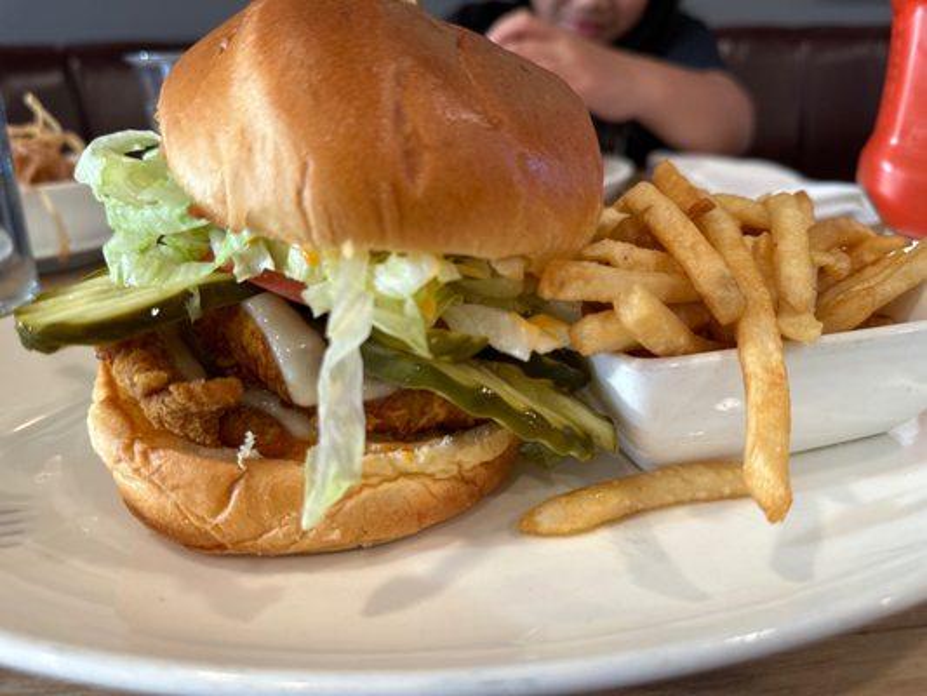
the sesame-free bun crust @ (275, 486) distance from lens - 32.4 cm
object length the french fry @ (757, 366) - 7.6 cm
est. length of the shredded lettuce @ (341, 392) - 6.6 cm
the french fry @ (757, 366) aperture needed - 1.0 cm
